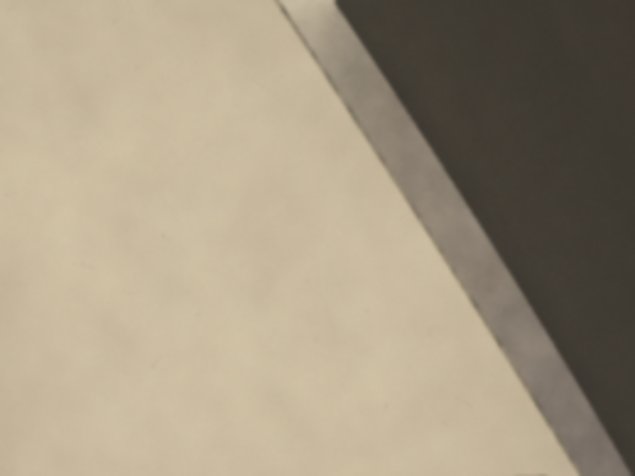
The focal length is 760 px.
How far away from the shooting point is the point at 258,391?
300 millimetres

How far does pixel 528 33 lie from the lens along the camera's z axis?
45.5cm

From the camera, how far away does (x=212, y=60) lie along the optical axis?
11.68 inches

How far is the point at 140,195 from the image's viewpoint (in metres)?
0.298

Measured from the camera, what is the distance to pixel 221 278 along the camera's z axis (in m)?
0.299

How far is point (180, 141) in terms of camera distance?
11.72 inches
